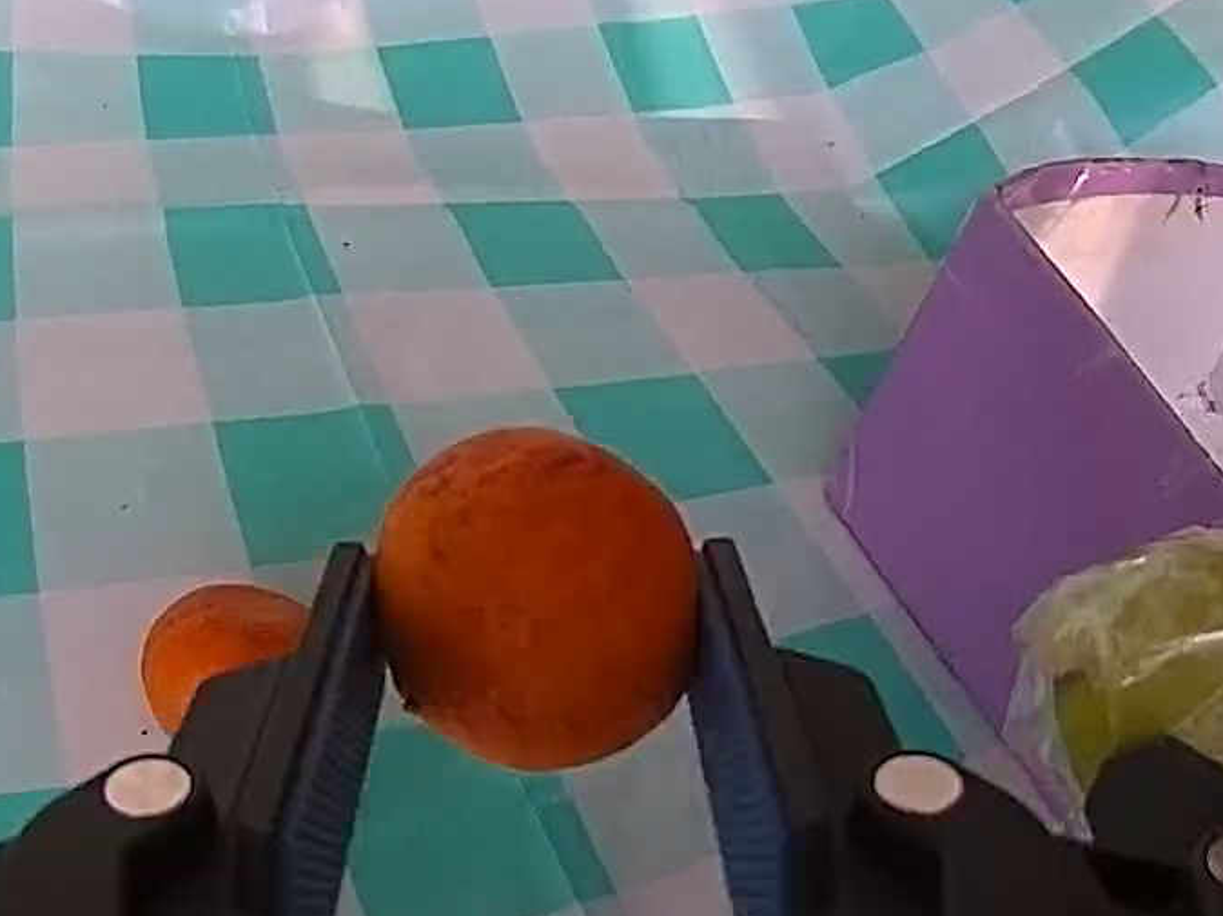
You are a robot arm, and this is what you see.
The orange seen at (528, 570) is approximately 3 cm in width.
